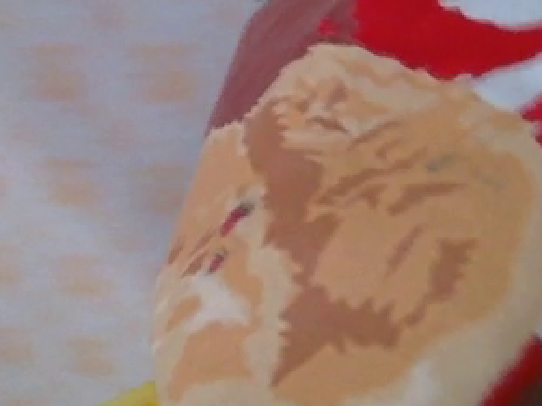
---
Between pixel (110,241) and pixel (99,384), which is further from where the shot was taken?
Pixel (99,384).
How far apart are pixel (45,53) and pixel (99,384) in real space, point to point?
33.1cm.
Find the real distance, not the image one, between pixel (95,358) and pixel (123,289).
9.8cm.
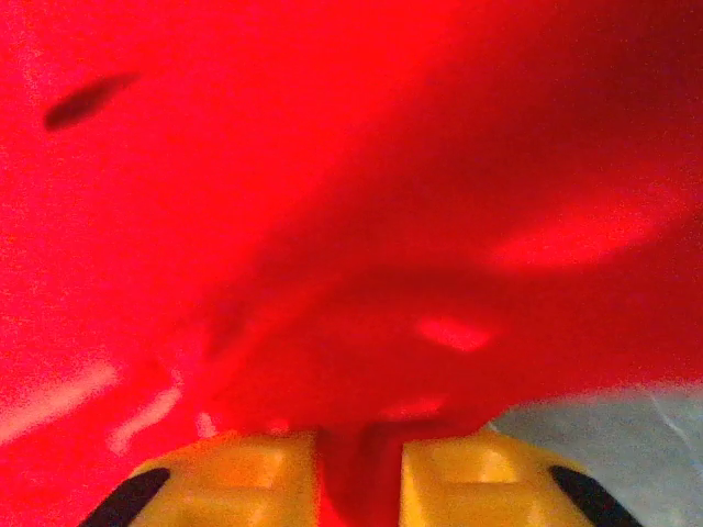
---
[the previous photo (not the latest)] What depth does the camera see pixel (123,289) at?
61.8cm.
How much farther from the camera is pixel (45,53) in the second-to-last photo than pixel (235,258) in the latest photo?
43.2cm.
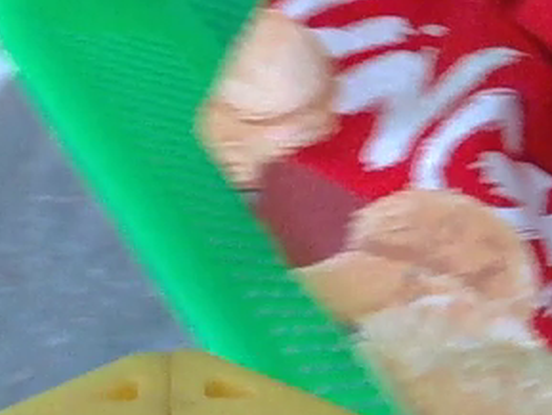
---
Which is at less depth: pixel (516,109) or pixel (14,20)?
Pixel (516,109).
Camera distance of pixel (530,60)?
23.0cm.
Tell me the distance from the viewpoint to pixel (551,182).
23.4cm.
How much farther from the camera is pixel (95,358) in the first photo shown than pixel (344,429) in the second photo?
59.4cm.
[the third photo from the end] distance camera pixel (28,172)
58.4cm.
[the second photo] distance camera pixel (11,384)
10.6cm.
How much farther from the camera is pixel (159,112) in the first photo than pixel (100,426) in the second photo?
41.0cm.
